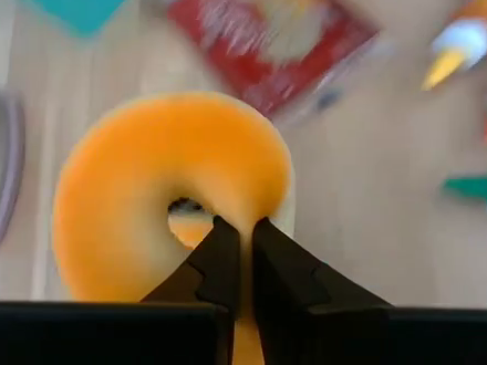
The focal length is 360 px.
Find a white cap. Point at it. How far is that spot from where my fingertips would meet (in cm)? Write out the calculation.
Where the fingertips would meet: at (239, 232), depth ~ 11.0 cm
White cap: at (469, 37), depth ~ 20.9 cm
Forward = object depth - fingertip depth = 20.9 - 11.0 = 9.9 cm
Right of the fingertips ~ 14.6 cm
Down from the fingertips ~ -9.8 cm
Straight-line distance = sqrt(forward**2 + right**2 + down**2) = sqrt(9.9**2 + 14.6**2 + (-9.8)**2) = 20.2 cm
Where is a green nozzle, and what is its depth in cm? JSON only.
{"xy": [479, 187], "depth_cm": 19.8}
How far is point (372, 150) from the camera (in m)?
0.237
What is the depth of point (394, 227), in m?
0.222
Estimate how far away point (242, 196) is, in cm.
9.8
